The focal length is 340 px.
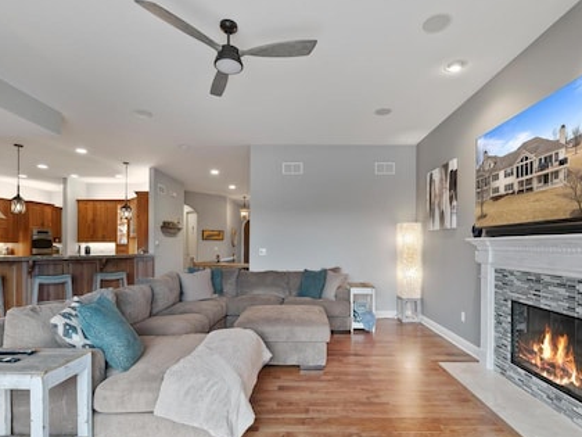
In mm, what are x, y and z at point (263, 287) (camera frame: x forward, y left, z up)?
(5252, 408, -1116)

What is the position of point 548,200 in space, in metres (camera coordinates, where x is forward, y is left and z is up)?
(2.42, -1.91, 0.12)

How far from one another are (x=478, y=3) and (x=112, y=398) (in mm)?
3549

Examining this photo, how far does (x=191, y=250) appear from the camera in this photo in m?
11.0

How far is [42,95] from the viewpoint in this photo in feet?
14.0

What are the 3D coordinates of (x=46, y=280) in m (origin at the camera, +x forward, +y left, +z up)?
(5.38, 3.79, -1.00)

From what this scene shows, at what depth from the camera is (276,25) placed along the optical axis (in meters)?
2.83

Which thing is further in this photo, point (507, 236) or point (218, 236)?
point (218, 236)

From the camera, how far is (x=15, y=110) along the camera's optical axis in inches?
164

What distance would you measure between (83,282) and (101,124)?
285 centimetres

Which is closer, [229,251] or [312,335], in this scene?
[312,335]

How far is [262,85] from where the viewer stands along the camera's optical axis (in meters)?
3.79

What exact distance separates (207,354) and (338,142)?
4348mm

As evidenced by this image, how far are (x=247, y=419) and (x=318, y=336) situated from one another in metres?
1.43

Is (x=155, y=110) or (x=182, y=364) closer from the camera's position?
(x=182, y=364)

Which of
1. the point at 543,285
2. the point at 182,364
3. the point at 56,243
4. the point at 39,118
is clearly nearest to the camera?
the point at 182,364

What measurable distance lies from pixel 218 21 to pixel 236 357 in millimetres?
2577

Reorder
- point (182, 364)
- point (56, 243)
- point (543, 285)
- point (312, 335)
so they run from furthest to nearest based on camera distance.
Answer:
1. point (56, 243)
2. point (312, 335)
3. point (543, 285)
4. point (182, 364)

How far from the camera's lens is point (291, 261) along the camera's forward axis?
231 inches

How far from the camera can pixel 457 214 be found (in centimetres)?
409

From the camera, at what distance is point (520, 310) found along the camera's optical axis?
2819mm

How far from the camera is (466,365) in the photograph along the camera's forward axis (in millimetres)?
3199

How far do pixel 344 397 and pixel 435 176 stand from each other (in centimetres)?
341
